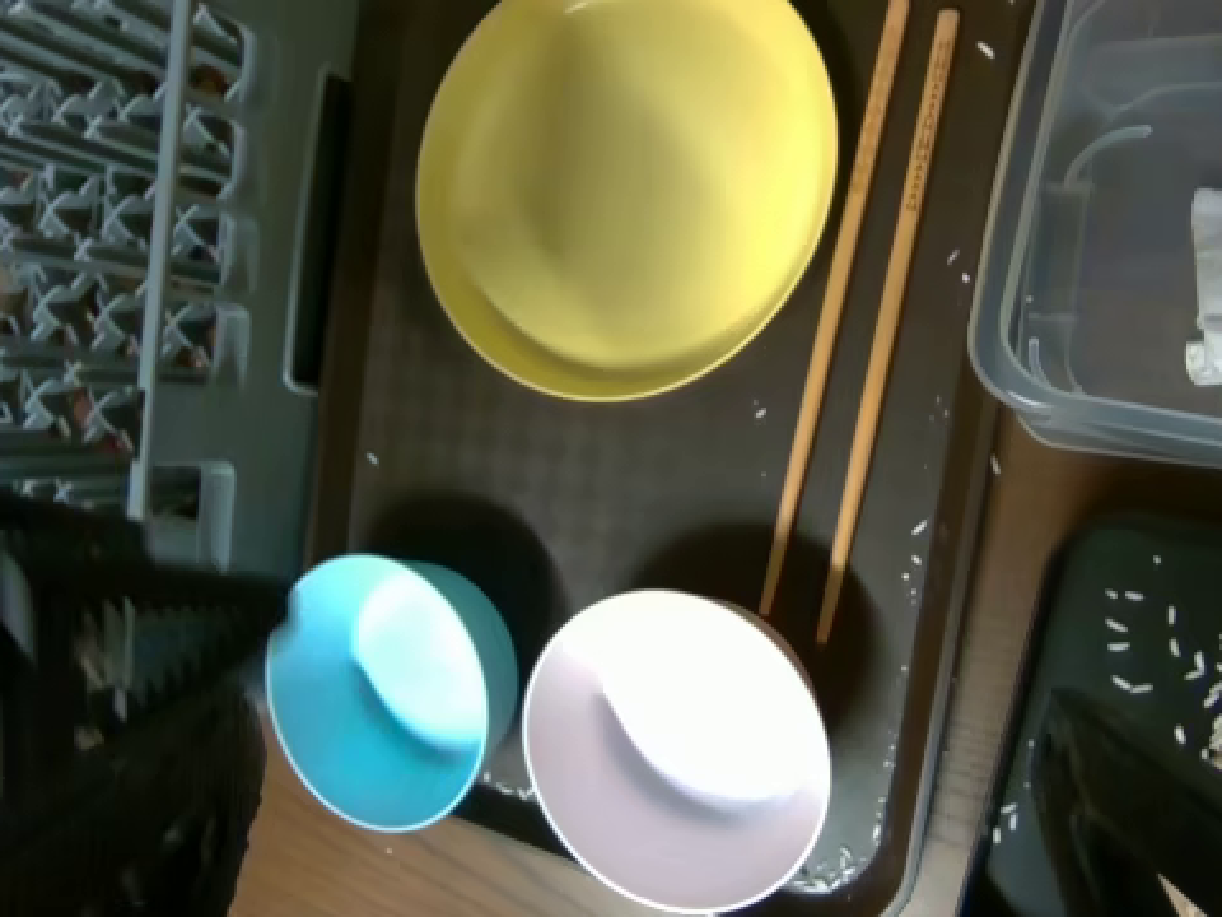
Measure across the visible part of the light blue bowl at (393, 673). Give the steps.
Real span ≈ 12.0 cm
Edges: (336, 810), (439, 566)
Span in pixels = sqrt((439 - 336)^2 + (810 - 566)^2) = 265 px
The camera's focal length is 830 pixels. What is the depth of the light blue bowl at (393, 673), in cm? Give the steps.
Distance = focal length * real span / span in pixels = 830 * 12.0 / 265 = 37.6 cm
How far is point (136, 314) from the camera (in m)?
0.449
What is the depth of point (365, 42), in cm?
39.3
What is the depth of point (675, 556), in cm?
34.8
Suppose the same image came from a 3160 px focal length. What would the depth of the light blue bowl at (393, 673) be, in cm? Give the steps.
Distance = focal length * real span / span in pixels = 3160 * 12.0 / 265 = 143.1 cm
